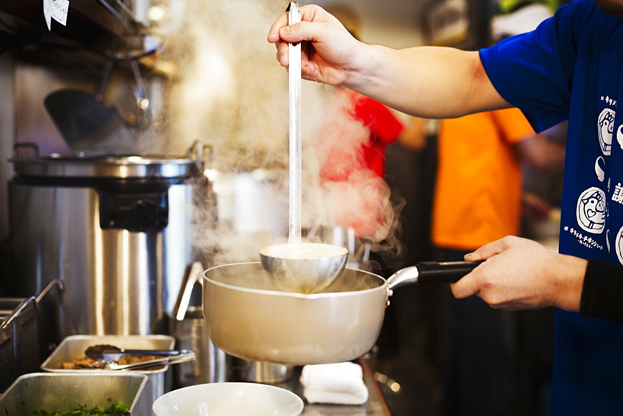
How long is the metal ladle at its longest point? [m] Tell me briefly.

Roughly 0.37 m.

Grasp planning: width of the stainless steel container at (106, 235)? [m] Answer in a sentence.

It measures about 0.32 m.

How far back from the lens is the stainless steel container at (106, 235)? [m] Tell me briefly.

About 1.42 m.

which is deeper the stockpot lid or the metal ladle
Tell me briefly.

The stockpot lid.

Tell me the distance from the viewpoint to the saucepan. [m] Tell me briefly.

0.98 m.

Find the distance between the metal serving tongs at (149, 362) and the camera. [m] Tell me briefly.

Close to 1.27 m.

